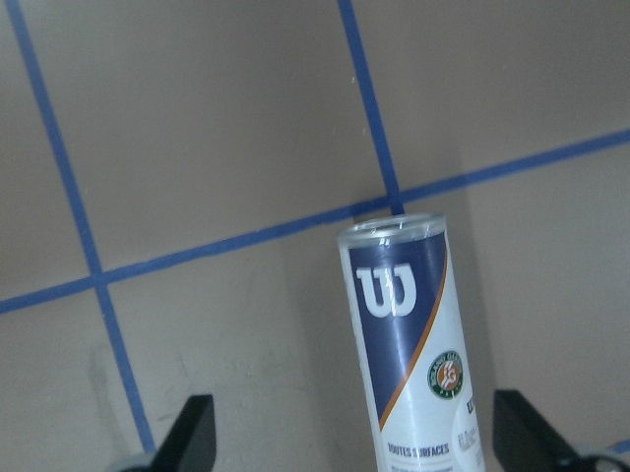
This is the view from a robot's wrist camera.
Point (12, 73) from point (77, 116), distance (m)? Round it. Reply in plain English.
The actual distance between point (12, 73) and point (77, 116) is close to 0.06 meters.
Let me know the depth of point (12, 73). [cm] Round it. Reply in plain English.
Measured from the camera, point (12, 73) is 34 centimeters away.
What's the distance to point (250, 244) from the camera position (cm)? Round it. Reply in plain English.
Measured from the camera, point (250, 244) is 35 centimeters away.
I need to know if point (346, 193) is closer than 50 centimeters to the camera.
yes
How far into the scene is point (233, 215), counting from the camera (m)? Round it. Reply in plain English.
Looking through the camera, point (233, 215) is about 0.35 meters away.
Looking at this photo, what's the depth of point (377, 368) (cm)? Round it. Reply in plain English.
The z-distance from the camera to point (377, 368) is 30 centimeters.
